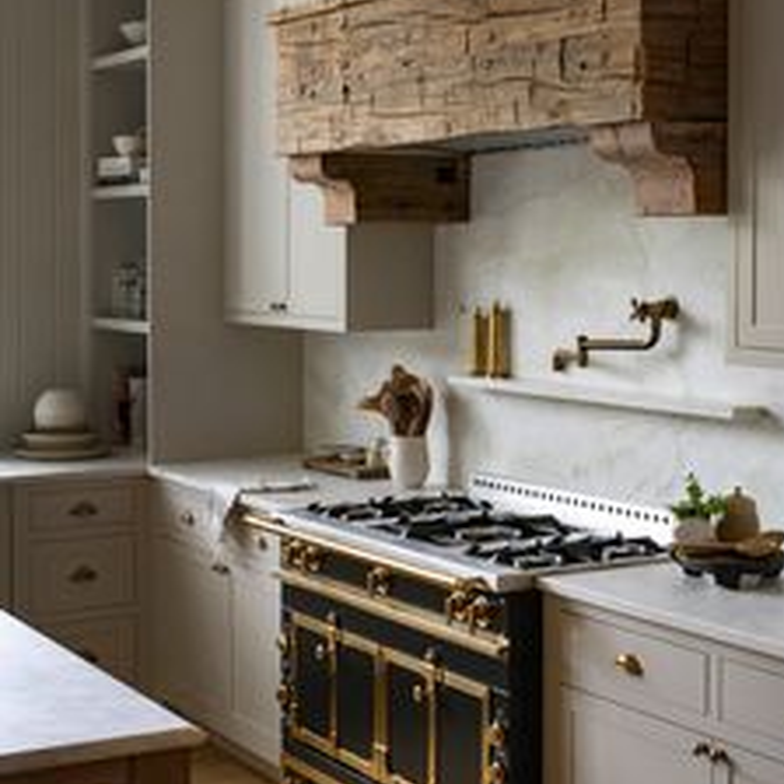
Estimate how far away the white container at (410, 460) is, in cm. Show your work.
Endpoints: (408, 437), (408, 490)
Physical size ≈ 14.5 cm
Size in the image = 490 − 437 = 53 px
Focal length ≈ 1840 px
Distance from the camera = focal length × physical size ÷ size in the image = 1840 × 14.5 ÷ 53 = 503.4 cm
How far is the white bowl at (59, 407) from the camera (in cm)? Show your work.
Endpoints: (32, 410), (85, 410)
Physical size ≈ 17.0 cm
Size in the image = 85 − 32 = 53 px
Distance from the camera = focal length × physical size ÷ size in the image = 1840 × 17.0 ÷ 53 = 590.2 cm
